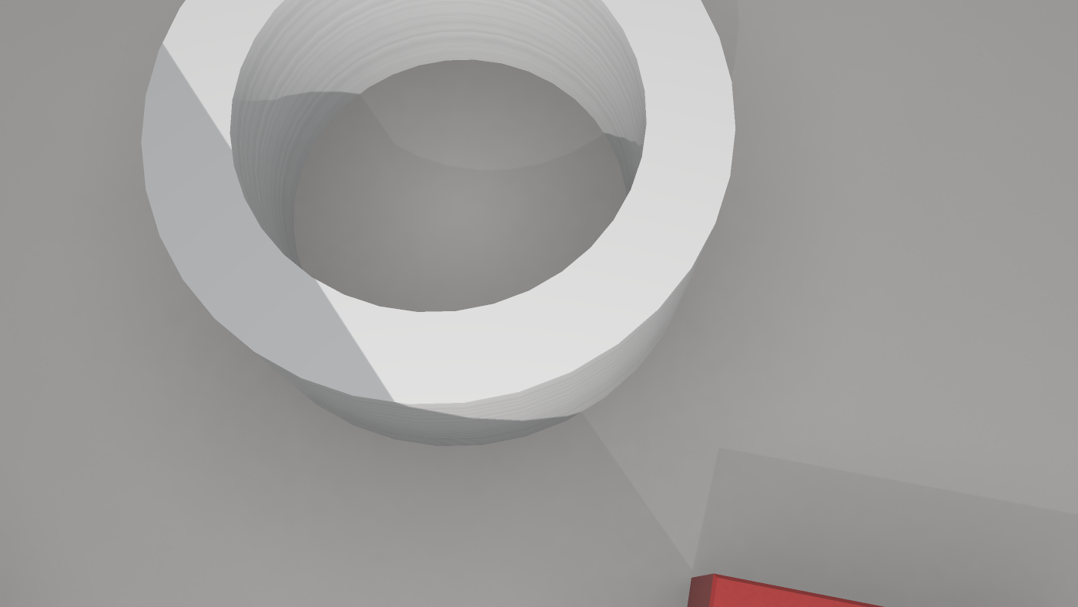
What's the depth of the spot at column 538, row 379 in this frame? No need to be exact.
17 centimeters
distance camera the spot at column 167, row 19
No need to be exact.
25 centimeters
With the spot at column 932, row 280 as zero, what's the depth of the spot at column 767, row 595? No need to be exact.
-5 centimeters
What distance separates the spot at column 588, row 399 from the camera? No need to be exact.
21 centimeters
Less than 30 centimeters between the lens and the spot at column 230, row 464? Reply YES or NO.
YES
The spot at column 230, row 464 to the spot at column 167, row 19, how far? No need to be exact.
11 centimeters
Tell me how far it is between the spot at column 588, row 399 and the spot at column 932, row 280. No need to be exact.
8 centimeters
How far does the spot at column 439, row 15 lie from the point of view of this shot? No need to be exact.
23 centimeters
